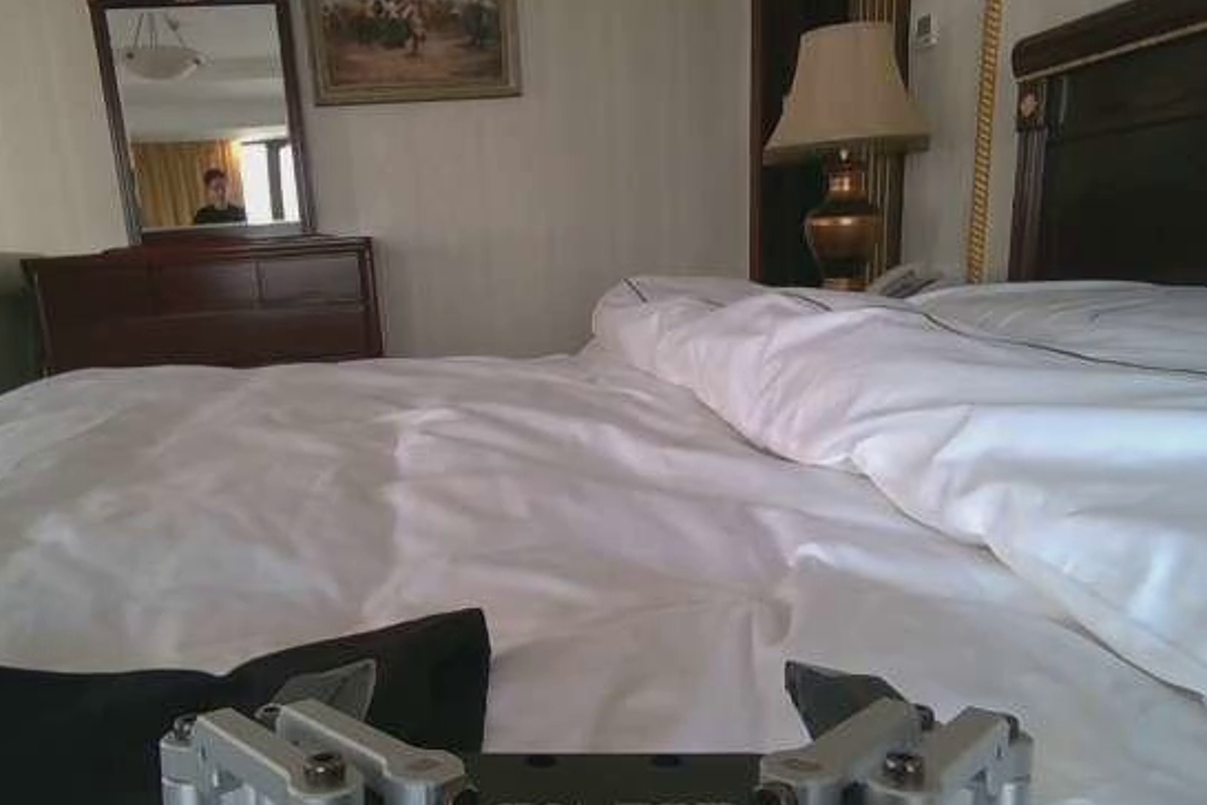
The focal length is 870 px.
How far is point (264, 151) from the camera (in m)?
3.295
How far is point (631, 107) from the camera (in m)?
3.482
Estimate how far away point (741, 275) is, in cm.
370.4
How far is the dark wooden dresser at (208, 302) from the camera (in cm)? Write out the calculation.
True size ≈ 113.5 cm
Edge pixels: (39, 309), (375, 297)
Size in the image = sqrt((375 - 39)^2 + (309 - 297)^2) = 336 px
Distance = focal length * true size / size in the image = 870 * 113.5 / 336 = 293.9 cm
